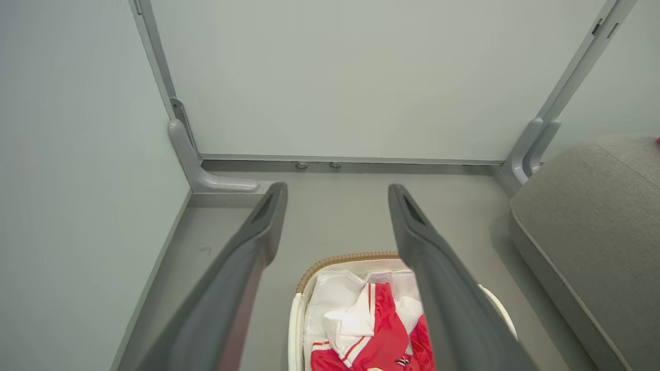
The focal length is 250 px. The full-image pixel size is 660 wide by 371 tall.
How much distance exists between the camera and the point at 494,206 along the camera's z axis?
0.744 m

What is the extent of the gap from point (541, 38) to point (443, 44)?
23.8 centimetres

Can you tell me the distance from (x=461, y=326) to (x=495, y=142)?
0.845 meters

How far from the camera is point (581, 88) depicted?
649mm

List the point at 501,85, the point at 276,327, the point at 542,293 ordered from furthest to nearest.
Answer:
the point at 501,85, the point at 542,293, the point at 276,327

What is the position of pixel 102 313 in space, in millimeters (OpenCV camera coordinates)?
(-300, 180, 308)

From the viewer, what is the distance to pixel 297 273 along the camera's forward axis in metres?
0.537

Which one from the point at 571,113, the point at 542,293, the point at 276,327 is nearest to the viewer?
the point at 276,327

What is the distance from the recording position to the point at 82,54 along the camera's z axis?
10.67 inches

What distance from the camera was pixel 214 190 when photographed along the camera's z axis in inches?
22.84

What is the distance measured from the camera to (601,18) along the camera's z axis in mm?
535

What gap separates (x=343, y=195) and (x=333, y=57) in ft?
1.187

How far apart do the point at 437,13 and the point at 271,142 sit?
1.573 feet

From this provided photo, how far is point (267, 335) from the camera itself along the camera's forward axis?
0.443 meters

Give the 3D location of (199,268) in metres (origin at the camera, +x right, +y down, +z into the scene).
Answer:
(-0.279, 0.196, 0.523)

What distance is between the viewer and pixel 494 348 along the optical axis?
0.167 ft

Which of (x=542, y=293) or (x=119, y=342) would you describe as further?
(x=542, y=293)

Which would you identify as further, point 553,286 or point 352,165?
point 352,165

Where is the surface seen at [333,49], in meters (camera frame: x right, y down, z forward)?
(0.005, -0.272, 0.531)

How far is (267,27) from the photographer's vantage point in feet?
1.613

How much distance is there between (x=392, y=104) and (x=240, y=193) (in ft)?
1.428

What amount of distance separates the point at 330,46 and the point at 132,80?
36.4 cm

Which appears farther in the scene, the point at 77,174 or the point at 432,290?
the point at 77,174
